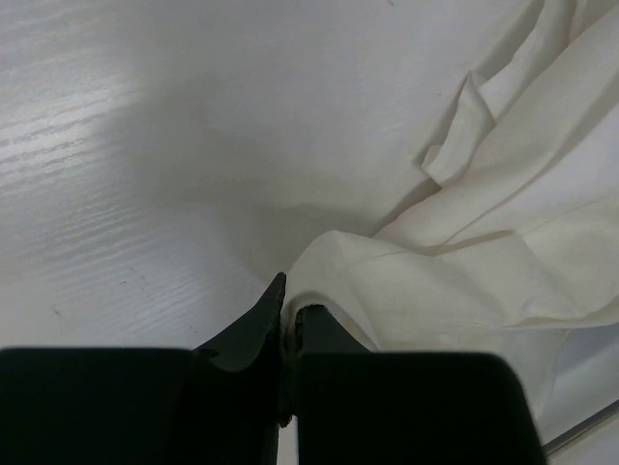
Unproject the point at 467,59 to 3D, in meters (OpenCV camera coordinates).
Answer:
(0.081, -0.091, 0.194)

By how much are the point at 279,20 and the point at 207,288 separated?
12.8 cm

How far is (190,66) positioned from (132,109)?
3.0 cm

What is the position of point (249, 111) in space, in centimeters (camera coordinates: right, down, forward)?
(-2.7, -5.5, 16.9)

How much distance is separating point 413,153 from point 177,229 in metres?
0.127

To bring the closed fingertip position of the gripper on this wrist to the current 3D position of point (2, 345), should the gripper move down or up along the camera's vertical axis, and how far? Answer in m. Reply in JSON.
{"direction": "down", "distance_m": 0.033}

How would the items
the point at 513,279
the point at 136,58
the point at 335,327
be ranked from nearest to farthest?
1. the point at 335,327
2. the point at 136,58
3. the point at 513,279

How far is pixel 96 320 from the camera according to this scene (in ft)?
0.592

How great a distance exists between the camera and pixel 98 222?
16.5cm

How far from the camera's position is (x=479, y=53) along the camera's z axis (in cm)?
19.5

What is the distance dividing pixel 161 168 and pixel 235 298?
0.076 meters

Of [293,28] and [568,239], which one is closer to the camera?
[293,28]

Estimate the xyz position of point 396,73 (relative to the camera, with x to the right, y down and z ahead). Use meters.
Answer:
(0.042, -0.079, 0.184)

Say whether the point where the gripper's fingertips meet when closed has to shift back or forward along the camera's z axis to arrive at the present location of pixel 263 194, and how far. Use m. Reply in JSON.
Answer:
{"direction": "forward", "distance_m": 0.035}

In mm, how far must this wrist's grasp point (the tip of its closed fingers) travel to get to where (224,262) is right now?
56

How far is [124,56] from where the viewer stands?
14.7 centimetres

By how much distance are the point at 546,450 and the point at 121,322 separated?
0.417 m

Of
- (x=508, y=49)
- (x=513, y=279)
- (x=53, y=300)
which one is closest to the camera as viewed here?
(x=53, y=300)

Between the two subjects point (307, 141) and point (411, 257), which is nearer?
point (307, 141)

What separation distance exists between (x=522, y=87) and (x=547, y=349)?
0.704 ft

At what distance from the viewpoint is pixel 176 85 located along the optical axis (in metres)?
0.156

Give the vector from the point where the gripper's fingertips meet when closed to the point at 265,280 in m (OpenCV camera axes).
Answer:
(-0.017, 0.007, 0.053)

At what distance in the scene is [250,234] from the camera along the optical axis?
19.0 cm

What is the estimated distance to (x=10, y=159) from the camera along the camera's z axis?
147 millimetres

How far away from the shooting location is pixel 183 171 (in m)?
0.169

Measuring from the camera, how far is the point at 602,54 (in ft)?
0.607

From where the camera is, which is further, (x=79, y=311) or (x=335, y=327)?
(x=79, y=311)
